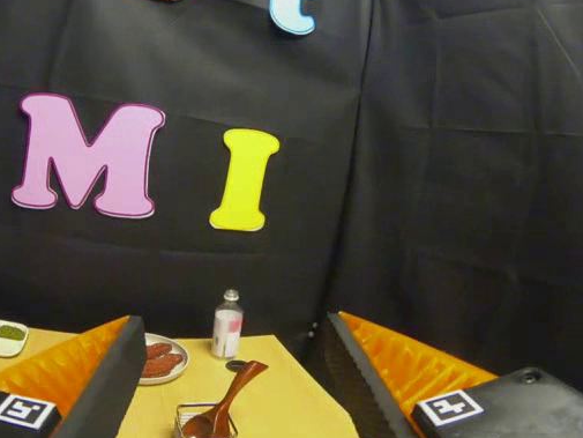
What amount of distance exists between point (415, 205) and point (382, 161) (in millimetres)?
200

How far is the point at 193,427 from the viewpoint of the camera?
45.3cm

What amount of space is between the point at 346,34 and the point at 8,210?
122.1cm

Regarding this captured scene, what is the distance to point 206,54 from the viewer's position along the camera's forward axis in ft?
2.905

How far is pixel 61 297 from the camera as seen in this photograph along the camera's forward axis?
81.5cm

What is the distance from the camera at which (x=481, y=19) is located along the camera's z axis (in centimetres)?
82.9

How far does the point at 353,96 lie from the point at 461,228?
0.612 meters

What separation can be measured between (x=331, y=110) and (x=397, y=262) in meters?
0.567

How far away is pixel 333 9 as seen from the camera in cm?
108.6

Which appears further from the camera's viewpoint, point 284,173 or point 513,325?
point 284,173

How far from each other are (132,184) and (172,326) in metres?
0.470

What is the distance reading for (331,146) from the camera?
3.747 feet

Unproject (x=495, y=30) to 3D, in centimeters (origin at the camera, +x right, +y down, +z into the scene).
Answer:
(60.8, -55.0, 79.9)

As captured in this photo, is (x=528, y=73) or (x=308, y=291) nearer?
(x=528, y=73)

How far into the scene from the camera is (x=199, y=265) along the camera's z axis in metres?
0.982

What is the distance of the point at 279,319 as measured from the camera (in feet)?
3.797

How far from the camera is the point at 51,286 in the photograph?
0.797 m

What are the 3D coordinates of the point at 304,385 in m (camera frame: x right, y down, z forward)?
(0.040, 0.406, 0.722)

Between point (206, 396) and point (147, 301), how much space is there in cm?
39.5

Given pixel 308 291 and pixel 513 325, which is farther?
pixel 308 291

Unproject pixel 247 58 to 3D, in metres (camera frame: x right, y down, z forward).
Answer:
(-0.115, -0.512, 0.951)
